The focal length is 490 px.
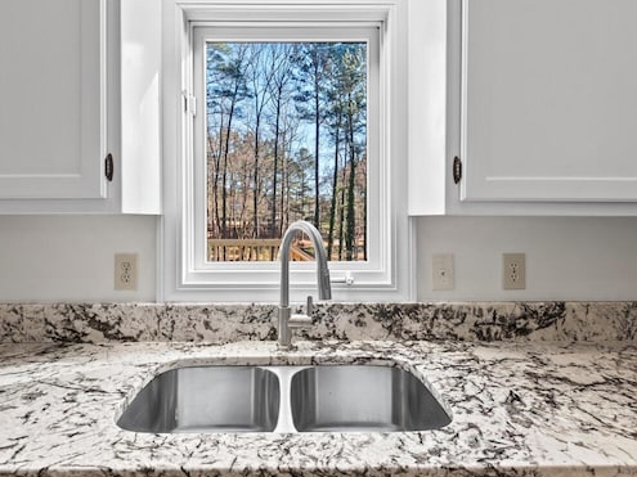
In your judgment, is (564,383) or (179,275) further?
(179,275)

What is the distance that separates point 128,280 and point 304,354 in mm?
594

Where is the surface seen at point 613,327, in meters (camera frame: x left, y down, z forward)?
(-0.89, 0.27, 1.55)

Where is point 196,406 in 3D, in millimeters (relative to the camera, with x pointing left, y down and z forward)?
(327, 449, 1306)

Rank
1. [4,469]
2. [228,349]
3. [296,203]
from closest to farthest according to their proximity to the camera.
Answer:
[4,469] < [228,349] < [296,203]

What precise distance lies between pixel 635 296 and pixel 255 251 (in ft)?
3.95

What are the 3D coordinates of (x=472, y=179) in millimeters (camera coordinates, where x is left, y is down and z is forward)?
(-376, -146, 1226)

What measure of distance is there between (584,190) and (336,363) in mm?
759

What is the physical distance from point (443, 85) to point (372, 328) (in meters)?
0.72

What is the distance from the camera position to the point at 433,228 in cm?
156

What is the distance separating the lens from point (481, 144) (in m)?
1.22

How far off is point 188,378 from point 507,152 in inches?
39.4

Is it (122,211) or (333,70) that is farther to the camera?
(333,70)

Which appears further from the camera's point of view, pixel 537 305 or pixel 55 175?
pixel 537 305

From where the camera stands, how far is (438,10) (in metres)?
1.27

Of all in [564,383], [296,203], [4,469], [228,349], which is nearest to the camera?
[4,469]

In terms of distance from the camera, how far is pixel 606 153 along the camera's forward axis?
124 cm

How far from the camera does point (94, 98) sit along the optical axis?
45.1 inches

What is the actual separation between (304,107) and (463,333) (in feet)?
2.88

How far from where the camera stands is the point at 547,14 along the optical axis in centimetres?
121

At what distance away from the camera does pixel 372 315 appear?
151 centimetres

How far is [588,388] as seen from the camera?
112 cm

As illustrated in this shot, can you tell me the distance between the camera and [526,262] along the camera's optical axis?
157 cm
